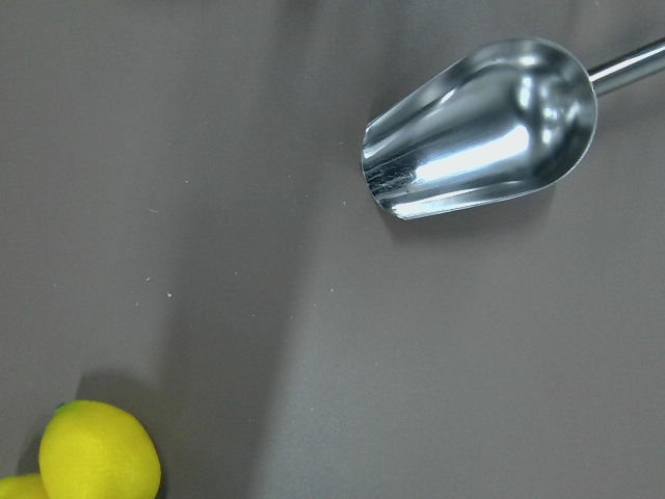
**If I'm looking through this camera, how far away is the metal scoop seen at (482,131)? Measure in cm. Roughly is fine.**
Roughly 31 centimetres from the viewpoint.

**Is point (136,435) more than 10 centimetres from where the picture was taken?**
Yes

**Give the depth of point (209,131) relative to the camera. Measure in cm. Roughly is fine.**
The depth is 34 centimetres.

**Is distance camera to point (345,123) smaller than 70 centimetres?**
Yes

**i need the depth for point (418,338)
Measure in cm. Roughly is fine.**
Roughly 34 centimetres from the viewpoint.

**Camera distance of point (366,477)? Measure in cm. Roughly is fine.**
34 centimetres from the camera.

